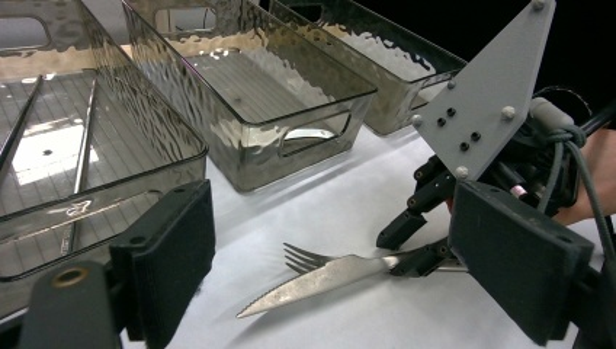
> So is the fork near x=301, y=258 further from the camera than 4 inches, would you say? True or false?
True
> Depth-wise, which is further back, the surface at x=461, y=204 or the surface at x=21, y=128?
The surface at x=21, y=128
> The surface at x=494, y=253 and the surface at x=153, y=57: distance?
13.8 inches
> depth from camera for the surface at x=192, y=316
7.8 inches
> Estimate the camera's range to the surface at x=51, y=26.
12.2 inches
> Between the fork near x=301, y=258 and the surface at x=192, y=316, how far is it?
3.4 inches
> I need to know which of the surface at x=488, y=220 and the surface at x=153, y=57 is farther from the camera.
The surface at x=153, y=57
> Tell me how far into the scene the surface at x=494, y=253 sits, measured from the camera.
3.1 inches
